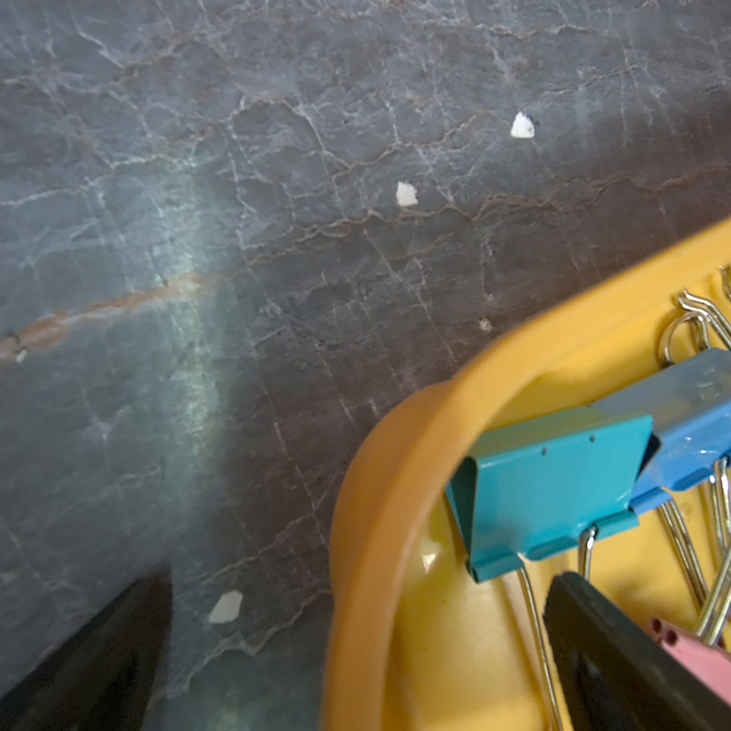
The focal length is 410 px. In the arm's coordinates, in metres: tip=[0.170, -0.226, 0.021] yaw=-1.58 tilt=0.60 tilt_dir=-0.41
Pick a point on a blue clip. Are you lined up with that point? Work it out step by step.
Blue clip: at (545, 476)
Where the gripper would land if it went straight down: (342, 568)
Offset right in the picture ≈ 0.044 m
Offset up in the picture ≈ 0.024 m
Picture right, in the arm's axes = (cos(yaw), sin(yaw)) = (cos(-1.58), sin(-1.58)) = (-0.009, -1.000)
Picture up, in the arm's axes = (-sin(yaw), cos(yaw)) = (1.000, -0.009)
Move = offset right × picture right + offset up × picture up = 0.044 × (-0.009, -1.000) + 0.024 × (1.000, -0.009) = (0.024, -0.044) m
New position = tip + move = (0.170, -0.226) + (0.024, -0.044) = (0.194, -0.270) m
Length of the move = √(0.024² + (-0.044)²) = 0.050 m
Lined up (within 0.02 m)? 0.050 ≥ 0.02, so no
